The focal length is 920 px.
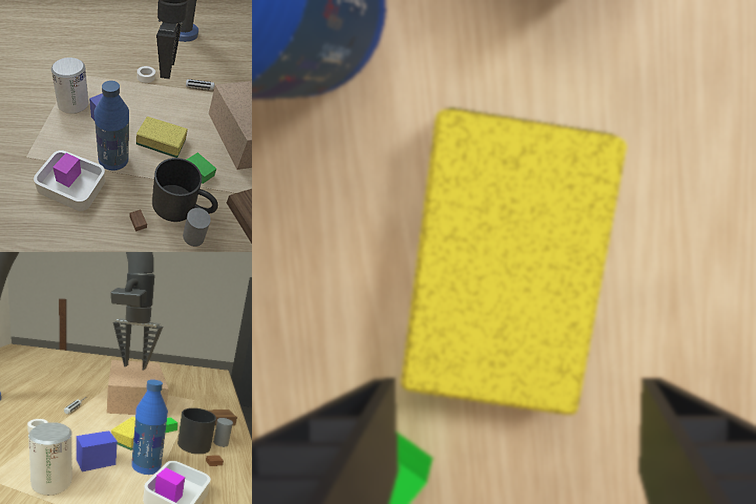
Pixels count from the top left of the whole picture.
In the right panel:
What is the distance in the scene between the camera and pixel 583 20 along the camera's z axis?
12.37 inches

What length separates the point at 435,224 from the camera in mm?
293

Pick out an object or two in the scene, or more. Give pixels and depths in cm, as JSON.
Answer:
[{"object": "sponge", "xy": [510, 260], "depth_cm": 29.5}]

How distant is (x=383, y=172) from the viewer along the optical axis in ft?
1.06

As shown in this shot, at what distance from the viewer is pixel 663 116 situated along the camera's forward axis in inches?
12.56

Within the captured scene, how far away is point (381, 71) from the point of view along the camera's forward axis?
12.54 inches
